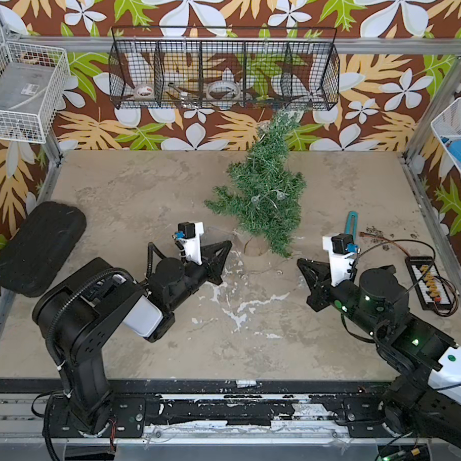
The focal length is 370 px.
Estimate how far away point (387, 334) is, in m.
0.588
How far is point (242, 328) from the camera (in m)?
0.879
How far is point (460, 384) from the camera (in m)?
0.514
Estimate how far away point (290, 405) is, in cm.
77.6
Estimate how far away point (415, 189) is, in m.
1.180
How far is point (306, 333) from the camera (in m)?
0.873
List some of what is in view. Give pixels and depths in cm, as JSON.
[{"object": "small green christmas tree", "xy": [263, 198], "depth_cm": 78.4}, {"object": "black oval case", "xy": [32, 258], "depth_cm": 91.1}, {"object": "white square wire basket", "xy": [15, 90], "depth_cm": 87.5}, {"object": "black base rail", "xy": [329, 407], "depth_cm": 77.2}]
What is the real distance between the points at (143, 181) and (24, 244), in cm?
38.1
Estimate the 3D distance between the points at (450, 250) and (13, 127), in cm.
118.8
